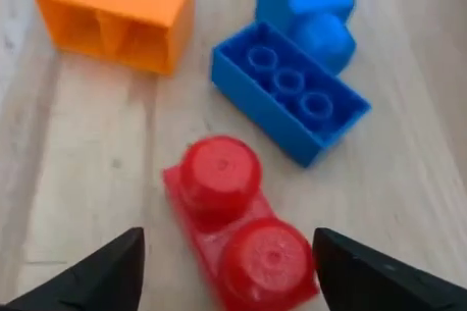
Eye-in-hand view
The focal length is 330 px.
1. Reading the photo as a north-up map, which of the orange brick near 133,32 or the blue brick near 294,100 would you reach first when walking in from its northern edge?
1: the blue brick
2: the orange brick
2
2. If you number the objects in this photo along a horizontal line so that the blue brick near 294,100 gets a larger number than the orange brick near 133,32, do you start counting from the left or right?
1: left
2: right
1
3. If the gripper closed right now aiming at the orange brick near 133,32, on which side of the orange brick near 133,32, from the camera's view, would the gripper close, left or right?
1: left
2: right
2
